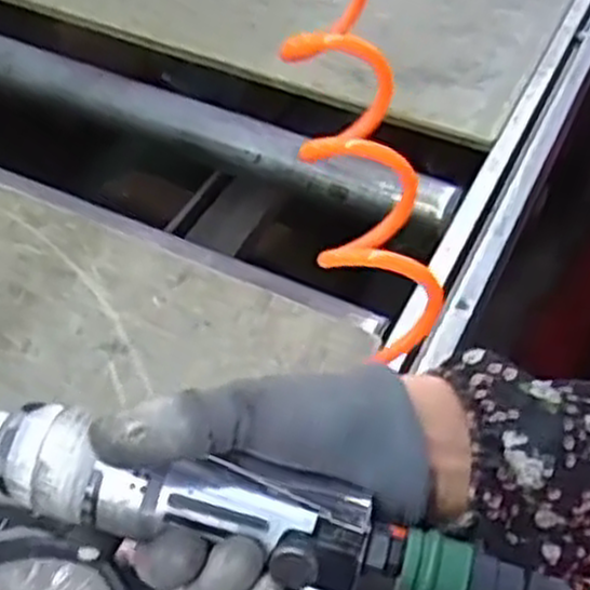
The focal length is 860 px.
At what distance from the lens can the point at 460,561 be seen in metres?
0.316

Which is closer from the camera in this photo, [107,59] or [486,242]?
[486,242]

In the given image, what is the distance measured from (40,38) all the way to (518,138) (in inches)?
17.14

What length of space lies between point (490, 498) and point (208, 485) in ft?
0.357

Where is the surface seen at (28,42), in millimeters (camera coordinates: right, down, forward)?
(-244, -231, 783)

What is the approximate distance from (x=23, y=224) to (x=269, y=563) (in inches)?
15.03

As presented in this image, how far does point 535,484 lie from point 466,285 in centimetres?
25.9

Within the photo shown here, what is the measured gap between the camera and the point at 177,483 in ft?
1.052

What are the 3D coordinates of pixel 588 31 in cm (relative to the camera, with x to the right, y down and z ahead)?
(26.7, -24.0, 80.9)

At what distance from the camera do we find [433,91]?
725 millimetres

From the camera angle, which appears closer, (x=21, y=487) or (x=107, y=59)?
(x=21, y=487)

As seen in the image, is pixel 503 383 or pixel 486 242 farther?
pixel 486 242

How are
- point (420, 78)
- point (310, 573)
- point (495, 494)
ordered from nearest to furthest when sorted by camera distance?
point (310, 573) → point (495, 494) → point (420, 78)

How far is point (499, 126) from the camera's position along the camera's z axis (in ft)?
2.317

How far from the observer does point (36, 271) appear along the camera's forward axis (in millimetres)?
577

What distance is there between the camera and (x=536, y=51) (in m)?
0.787

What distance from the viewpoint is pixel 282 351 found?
541 millimetres

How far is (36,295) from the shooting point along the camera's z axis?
0.563 meters

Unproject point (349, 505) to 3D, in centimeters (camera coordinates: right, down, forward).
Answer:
(2.0, 7.7, 31.7)

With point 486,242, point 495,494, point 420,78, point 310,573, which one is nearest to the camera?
point 310,573

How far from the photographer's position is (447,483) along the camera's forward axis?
1.120 ft

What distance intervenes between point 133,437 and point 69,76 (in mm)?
548

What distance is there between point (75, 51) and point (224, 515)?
23.01 inches
